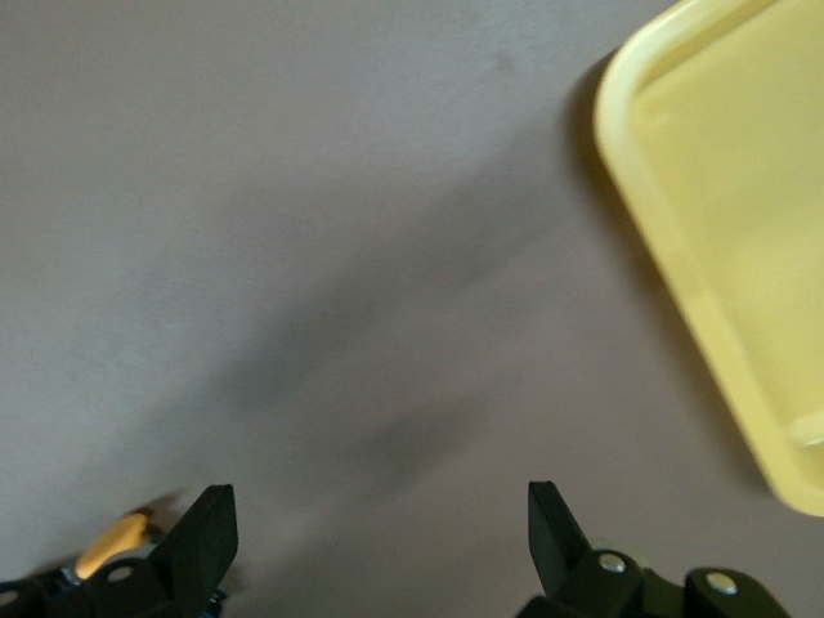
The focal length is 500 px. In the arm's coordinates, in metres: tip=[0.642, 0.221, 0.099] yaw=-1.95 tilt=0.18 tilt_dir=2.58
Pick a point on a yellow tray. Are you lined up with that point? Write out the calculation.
Yellow tray: at (711, 106)
Spot straight below the gripper: (398, 368)
Offset right in the picture: about 0.144 m
Offset up in the picture: about 0.128 m
Picture right, in the arm's axes = (cos(yaw), sin(yaw)) = (cos(-1.95), sin(-1.95)) = (-0.370, -0.929)
Picture up, in the arm's axes = (-sin(yaw), cos(yaw)) = (0.929, -0.370)
Move = offset right * picture right + offset up * picture up = 0.144 * (-0.370, -0.929) + 0.128 * (0.929, -0.370) = (0.066, -0.181) m
New position = tip + move = (0.642, 0.221) + (0.066, -0.181) = (0.708, 0.040) m
Length of the move = sqrt(0.066^2 + (-0.181)^2) = 0.193 m
Lined up (within 0.02 m)? 0.193 >= 0.02, so no
